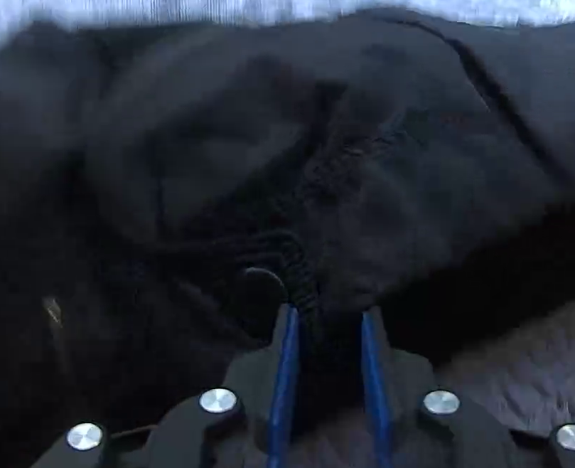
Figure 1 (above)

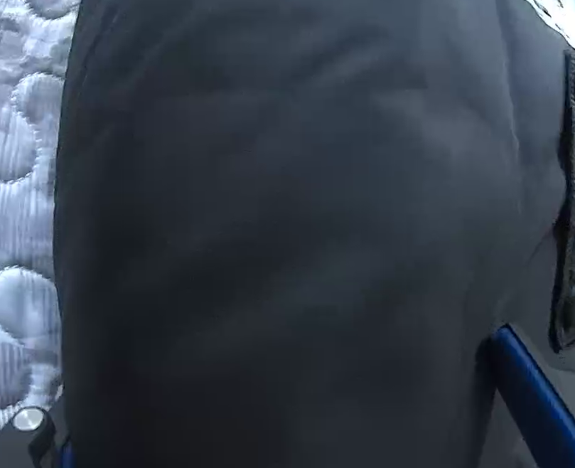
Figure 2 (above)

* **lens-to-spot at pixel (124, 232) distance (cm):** 8
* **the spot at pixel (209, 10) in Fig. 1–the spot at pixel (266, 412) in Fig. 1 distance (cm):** 29
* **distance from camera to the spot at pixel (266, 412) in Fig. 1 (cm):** 7
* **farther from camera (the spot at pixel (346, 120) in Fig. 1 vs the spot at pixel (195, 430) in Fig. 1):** spot at pixel (346, 120) in Fig. 1
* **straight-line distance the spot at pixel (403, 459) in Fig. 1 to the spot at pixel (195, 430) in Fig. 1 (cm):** 4
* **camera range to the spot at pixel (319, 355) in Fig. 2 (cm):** 8
